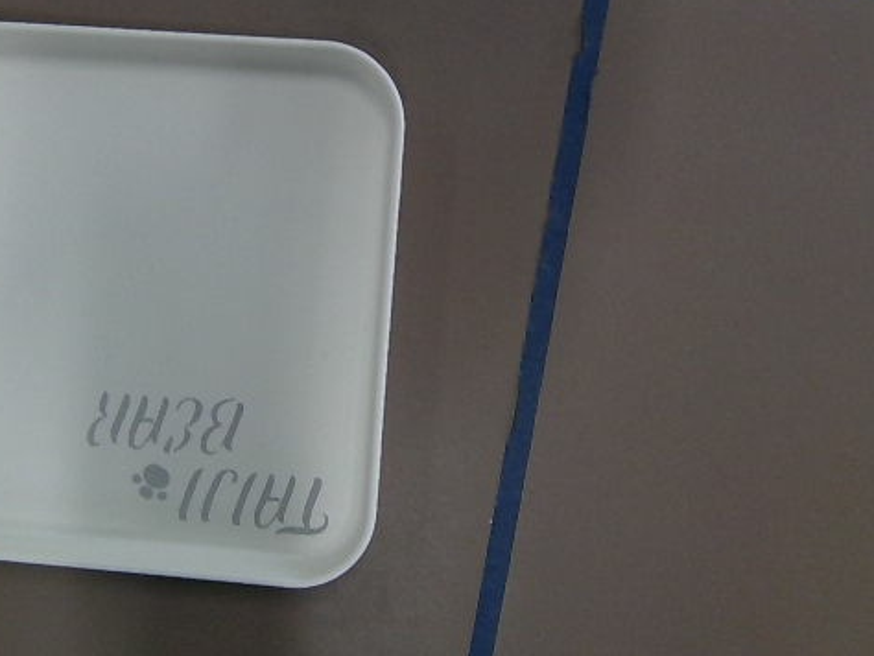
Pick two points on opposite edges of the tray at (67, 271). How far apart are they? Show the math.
Actual size ≈ 22.5 cm
Edge pixels: (42, 562), (73, 28)
Apparent size = sqrt((73 - 42)^2 + (562 - 28)^2) = 535 px
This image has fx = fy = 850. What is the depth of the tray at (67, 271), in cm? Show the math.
Distance from the camera = focal length * actual size / apparent size = 850 * 22.5 / 535 = 35.7 cm
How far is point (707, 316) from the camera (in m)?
0.35
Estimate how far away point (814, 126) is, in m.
0.35
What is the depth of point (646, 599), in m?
0.36
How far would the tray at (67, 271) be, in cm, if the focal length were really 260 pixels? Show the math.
Distance from the camera = focal length * actual size / apparent size = 260 * 22.5 / 535 = 10.9 cm
